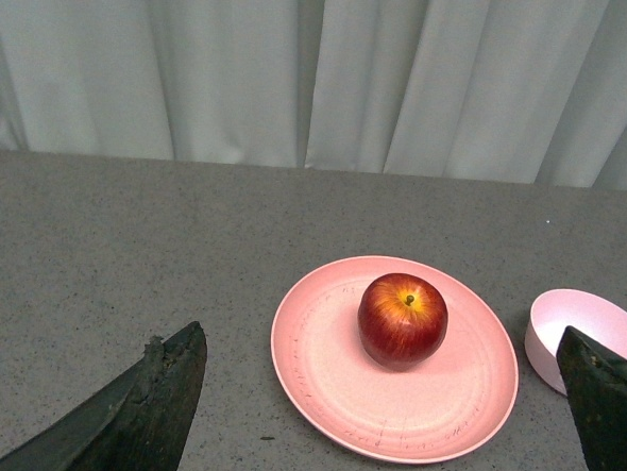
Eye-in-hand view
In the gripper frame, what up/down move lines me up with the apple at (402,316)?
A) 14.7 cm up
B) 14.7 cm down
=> B)
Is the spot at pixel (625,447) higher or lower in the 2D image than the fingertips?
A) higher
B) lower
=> B)
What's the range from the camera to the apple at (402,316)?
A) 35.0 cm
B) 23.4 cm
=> A)
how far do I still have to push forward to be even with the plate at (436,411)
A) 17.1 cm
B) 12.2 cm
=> A)
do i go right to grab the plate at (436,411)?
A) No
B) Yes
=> B)
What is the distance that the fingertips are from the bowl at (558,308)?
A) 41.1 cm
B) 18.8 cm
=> A)
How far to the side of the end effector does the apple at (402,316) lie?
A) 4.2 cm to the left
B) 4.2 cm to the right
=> B)
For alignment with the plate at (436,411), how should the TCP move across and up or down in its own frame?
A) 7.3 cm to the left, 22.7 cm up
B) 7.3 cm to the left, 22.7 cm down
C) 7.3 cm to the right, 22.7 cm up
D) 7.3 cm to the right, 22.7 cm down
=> D)
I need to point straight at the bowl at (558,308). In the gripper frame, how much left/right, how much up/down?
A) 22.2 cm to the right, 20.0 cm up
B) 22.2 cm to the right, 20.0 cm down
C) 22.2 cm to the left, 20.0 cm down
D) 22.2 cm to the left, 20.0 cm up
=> B)
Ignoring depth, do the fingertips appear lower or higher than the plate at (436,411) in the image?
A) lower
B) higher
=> B)
